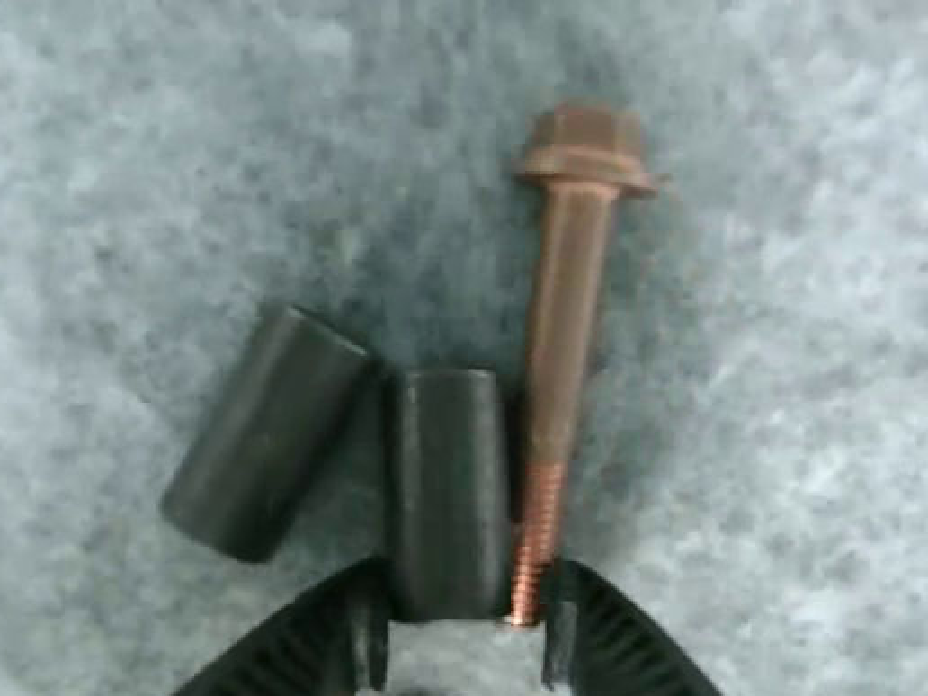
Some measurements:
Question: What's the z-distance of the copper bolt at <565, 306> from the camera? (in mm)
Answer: 115 mm

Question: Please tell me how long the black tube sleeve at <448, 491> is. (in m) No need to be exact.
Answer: 0.03 m

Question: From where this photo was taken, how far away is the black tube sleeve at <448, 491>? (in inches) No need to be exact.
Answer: 4 in

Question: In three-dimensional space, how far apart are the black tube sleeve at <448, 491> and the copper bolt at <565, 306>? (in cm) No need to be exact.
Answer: 3 cm

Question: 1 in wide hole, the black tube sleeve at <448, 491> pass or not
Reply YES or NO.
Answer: YES

